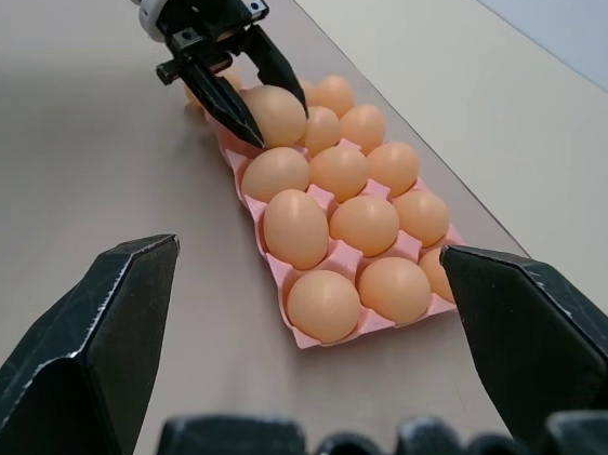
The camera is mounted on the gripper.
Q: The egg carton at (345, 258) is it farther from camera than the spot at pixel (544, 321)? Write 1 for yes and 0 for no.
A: 1
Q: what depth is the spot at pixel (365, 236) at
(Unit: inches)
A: 10.3 in.
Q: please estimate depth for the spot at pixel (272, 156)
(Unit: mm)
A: 279 mm.
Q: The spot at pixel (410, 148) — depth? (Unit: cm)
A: 31.4 cm.
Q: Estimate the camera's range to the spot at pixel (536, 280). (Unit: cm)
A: 7.4 cm.
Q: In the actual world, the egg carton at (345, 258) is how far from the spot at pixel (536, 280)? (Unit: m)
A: 0.175 m.
